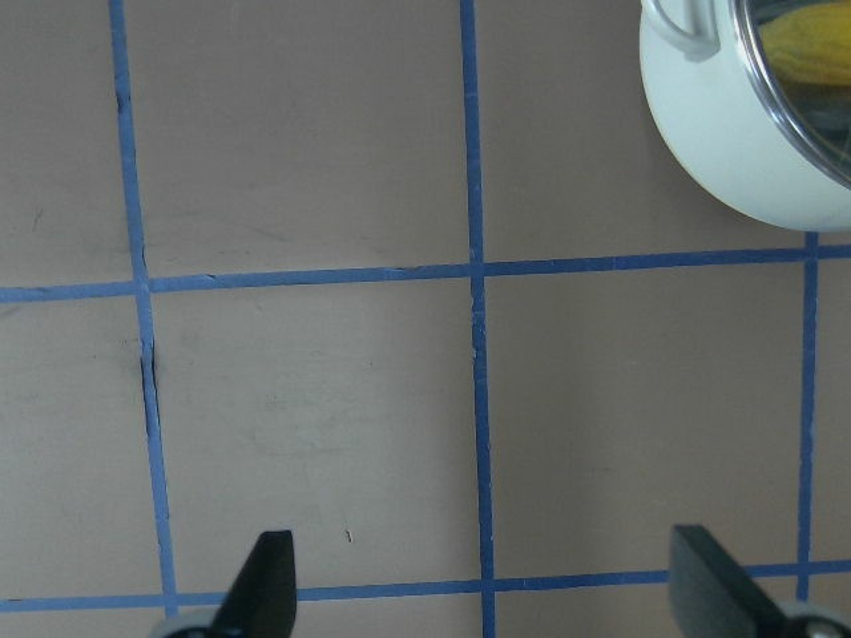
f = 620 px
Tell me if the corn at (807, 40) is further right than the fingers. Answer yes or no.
yes
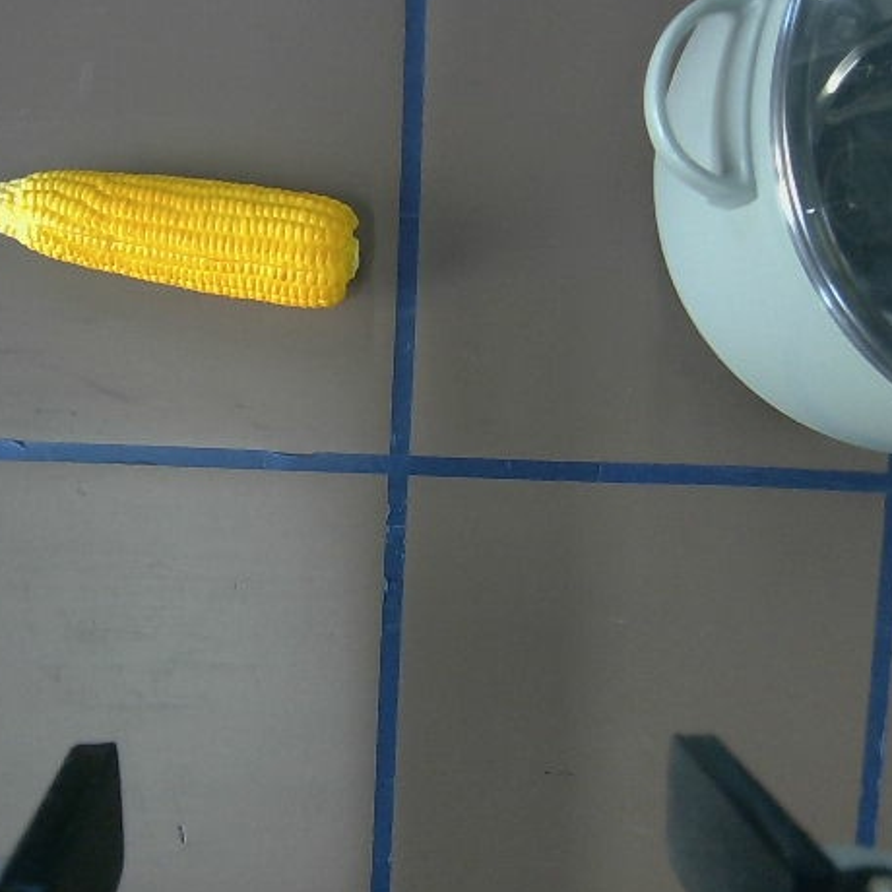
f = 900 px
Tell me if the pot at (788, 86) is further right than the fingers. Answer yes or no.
yes
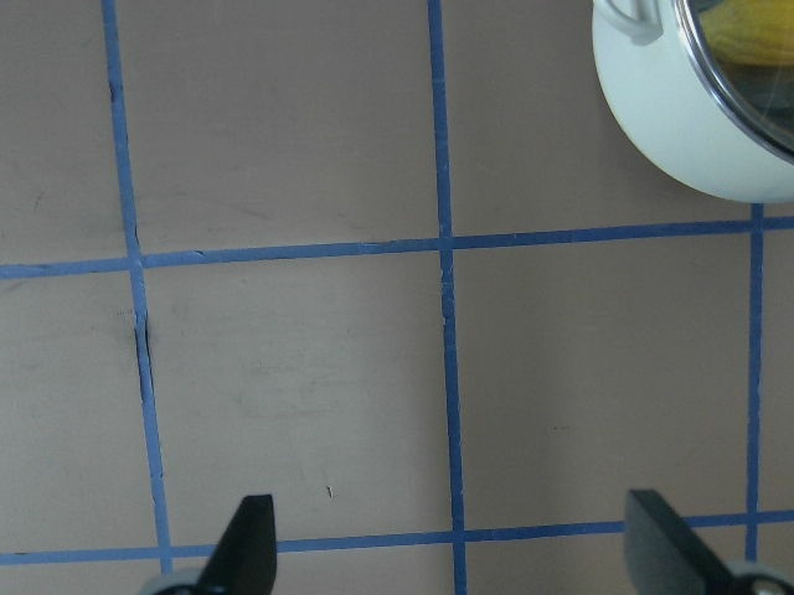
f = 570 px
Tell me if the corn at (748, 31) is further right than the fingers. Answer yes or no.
yes
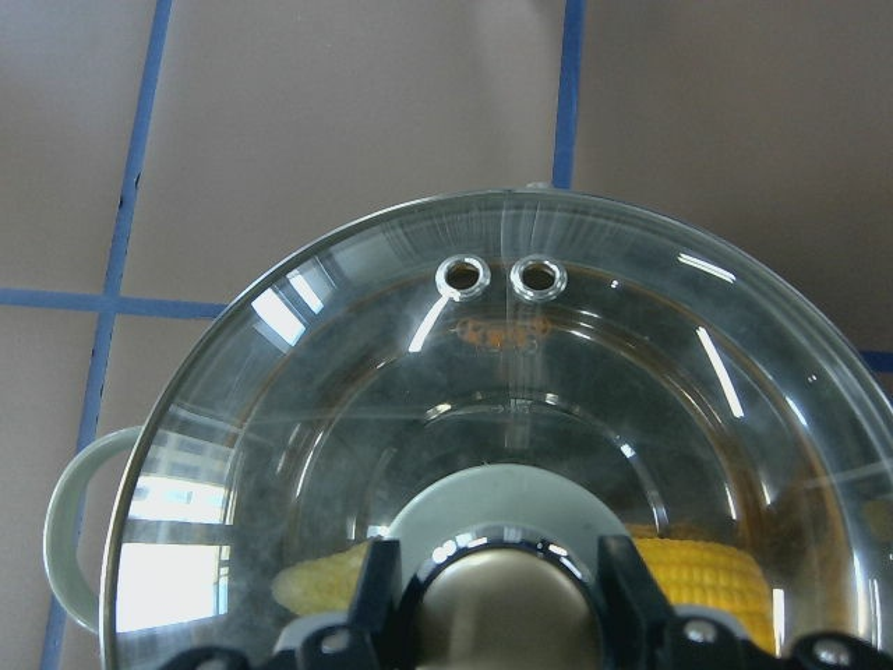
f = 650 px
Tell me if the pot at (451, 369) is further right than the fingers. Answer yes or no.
no
